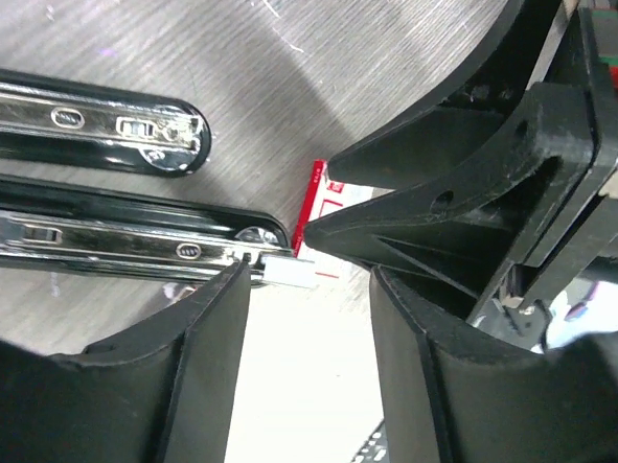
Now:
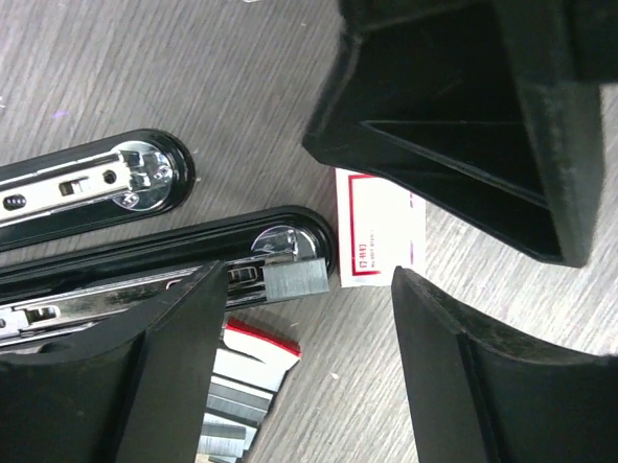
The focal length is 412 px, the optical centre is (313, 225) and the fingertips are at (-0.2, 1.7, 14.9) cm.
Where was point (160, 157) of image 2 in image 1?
[197, 131]
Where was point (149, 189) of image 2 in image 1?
[175, 153]
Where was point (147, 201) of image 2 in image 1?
[170, 162]
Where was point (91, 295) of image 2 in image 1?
[104, 232]
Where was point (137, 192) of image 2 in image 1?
[165, 152]
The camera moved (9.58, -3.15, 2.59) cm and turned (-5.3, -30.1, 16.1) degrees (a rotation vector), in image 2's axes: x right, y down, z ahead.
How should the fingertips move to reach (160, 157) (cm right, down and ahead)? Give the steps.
Same point in image 1: (197, 131)
Lens distortion: small
With the camera's turn undone = (197, 131) rotated by (5.3, 30.1, -16.1) degrees = (388, 98)
Parallax in x = 388 - 160 = 228 px
Pixels from centre = 388 - 313 = 75 px
Depth = (focal length * move right - pixels from centre * move ahead) / parallax = (412 * 9.58 - 75 * 2.59) / 228 = (3946.96 - 194.25) / 228 = 3752.71 / 228 = 16.5 cm
Right of the camera = (x - centre x) * depth / focal length = (160 - 313) * 16.5 / 412 = -6.1 cm
Down from the camera = (y - centre y) * depth / focal length = (157 - 225) * 16.5 / 412 = -2.7 cm
From the fingertips = (right, down, depth) - fingertips = (-6.1, -2.7, 16.5) - (-0.2, 1.7, 14.9) = (-5.9, -4.4, 1.6) cm
Between the fingers? no
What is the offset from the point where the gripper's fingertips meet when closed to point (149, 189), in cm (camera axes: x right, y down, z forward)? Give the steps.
Same point in image 1: (175, 153)
Lens distortion: small
With the camera's turn undone = (175, 153) rotated by (5.3, 30.1, -16.1) degrees = (375, 127)
Parallax in x = 375 - 149 = 226 px
Pixels from centre = 375 - 313 = 62 px
Depth = (focal length * move right - pixels from centre * move ahead) / parallax = (412 * 9.58 - 62 * 2.59) / 226 = (3946.96 - 160.58) / 226 = 3786.38 / 226 = 16.8 cm
Right of the camera = (x - centre x) * depth / focal length = (149 - 313) * 16.8 / 412 = -6.7 cm
Down from the camera = (y - centre y) * depth / focal length = (189 - 225) * 16.8 / 412 = -1.5 cm
From the fingertips = (right, down, depth) - fingertips = (-6.7, -1.5, 16.8) - (-0.2, 1.7, 14.9) = (-6.5, -3.2, 1.9) cm
Between the fingers? no
